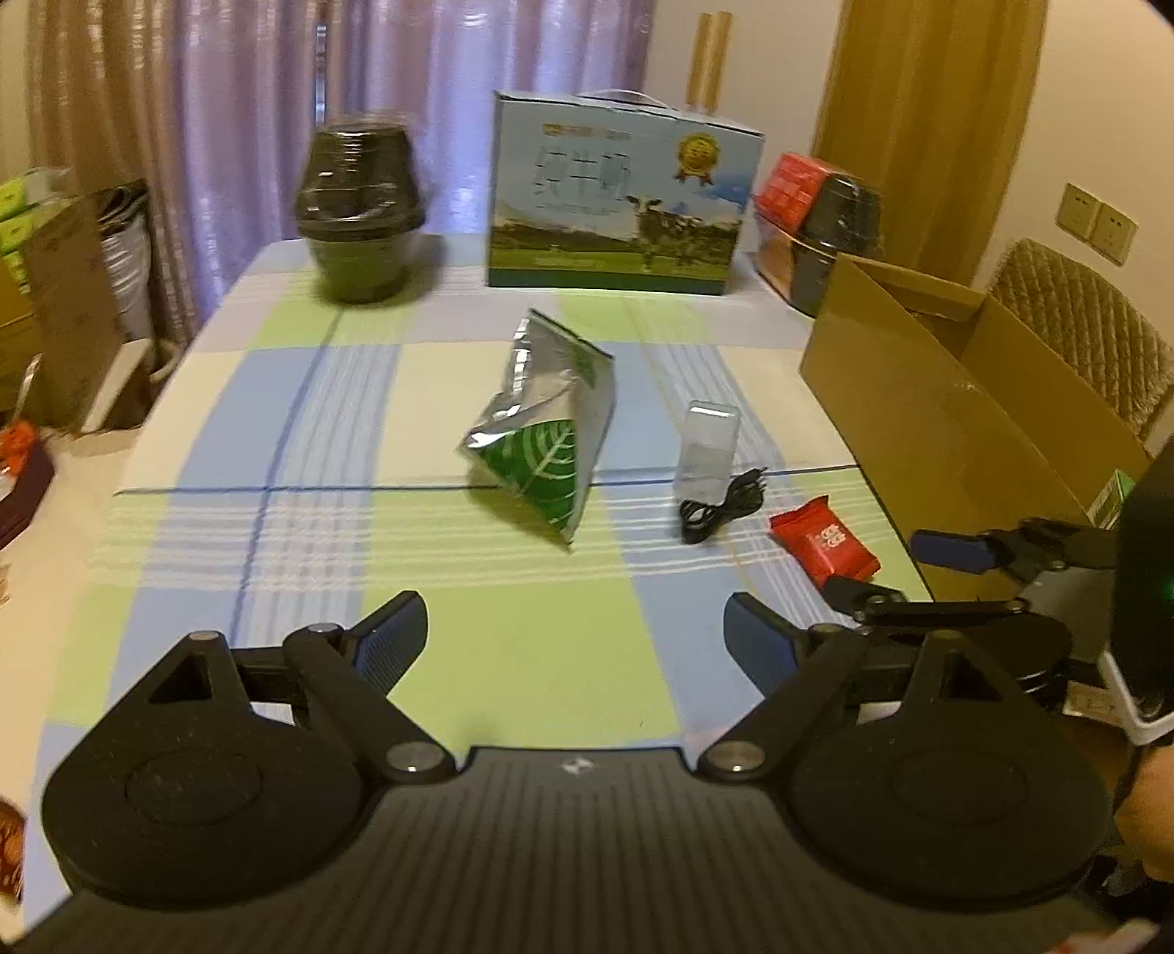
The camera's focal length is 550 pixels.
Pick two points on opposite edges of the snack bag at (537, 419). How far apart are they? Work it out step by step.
Real span ≈ 7.9 cm
Edge pixels: (493, 398), (599, 449)
Span in pixels = sqrt((599 - 493)^2 + (449 - 398)^2) = 118 px
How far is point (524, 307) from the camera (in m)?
0.516
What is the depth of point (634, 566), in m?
0.306
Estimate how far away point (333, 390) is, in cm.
38.9
